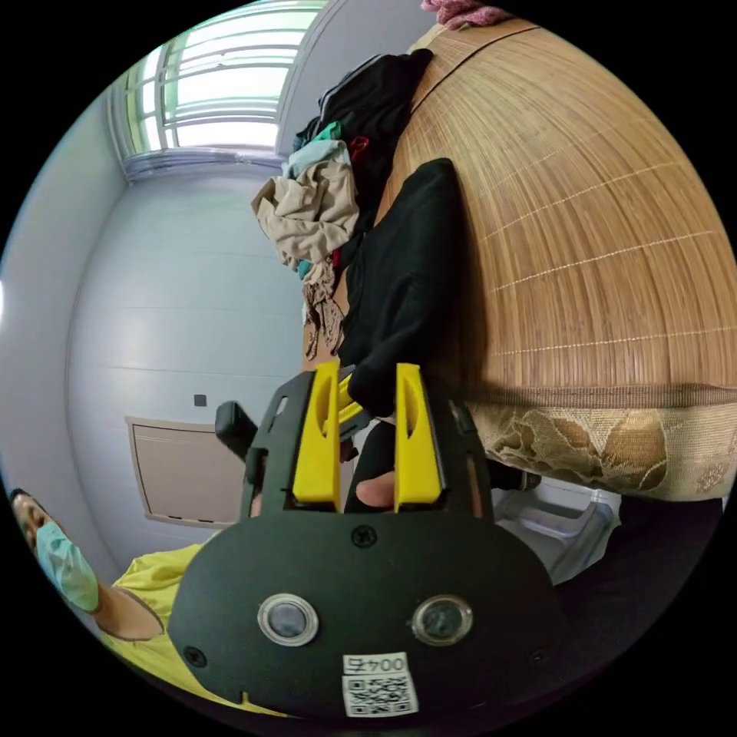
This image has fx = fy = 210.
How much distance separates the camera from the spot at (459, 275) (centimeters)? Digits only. 24.6
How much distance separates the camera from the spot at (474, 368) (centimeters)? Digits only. 22.4
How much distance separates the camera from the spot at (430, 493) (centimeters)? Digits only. 6.0
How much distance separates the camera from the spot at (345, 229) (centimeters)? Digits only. 56.7
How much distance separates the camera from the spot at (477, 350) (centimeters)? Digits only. 22.1
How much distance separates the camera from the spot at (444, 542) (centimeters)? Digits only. 4.3
